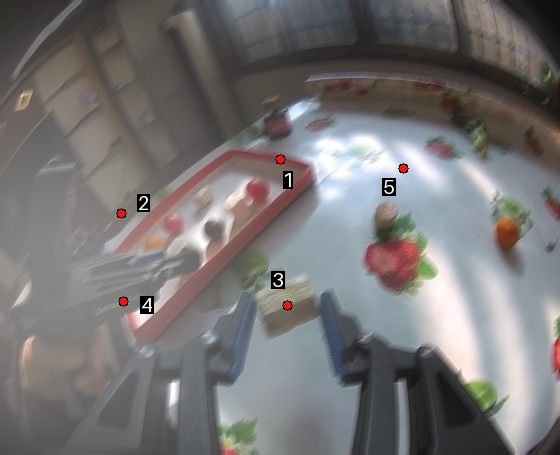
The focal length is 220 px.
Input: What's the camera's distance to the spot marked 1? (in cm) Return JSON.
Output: {"result_cm": 31.5}
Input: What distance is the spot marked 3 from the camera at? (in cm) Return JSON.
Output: {"result_cm": 11.2}
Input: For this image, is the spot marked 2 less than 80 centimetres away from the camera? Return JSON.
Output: {"result": false}
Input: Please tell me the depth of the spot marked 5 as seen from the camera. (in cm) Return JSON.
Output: {"result_cm": 27.2}
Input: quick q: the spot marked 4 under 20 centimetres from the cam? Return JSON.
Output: {"result": true}
